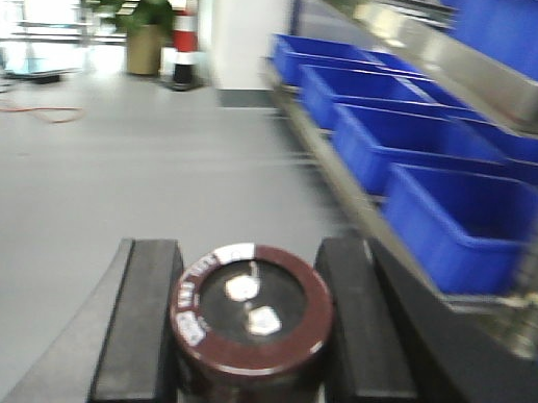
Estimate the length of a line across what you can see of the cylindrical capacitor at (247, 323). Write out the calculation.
Actual size: about 3.0 cm
Edges: (172, 323), (331, 323)
Size in the image = 331 - 172 = 159 px
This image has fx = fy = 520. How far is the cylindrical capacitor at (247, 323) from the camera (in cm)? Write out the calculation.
Depth = focal length * actual size / size in the image = 520 * 3.0 / 159 = 9.8 cm
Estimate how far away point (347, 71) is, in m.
2.375
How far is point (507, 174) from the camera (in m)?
1.572
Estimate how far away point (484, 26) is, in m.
1.115
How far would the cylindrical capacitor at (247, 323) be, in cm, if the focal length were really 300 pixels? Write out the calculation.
Depth = focal length * actual size / size in the image = 300 * 3.0 / 159 = 5.7 cm
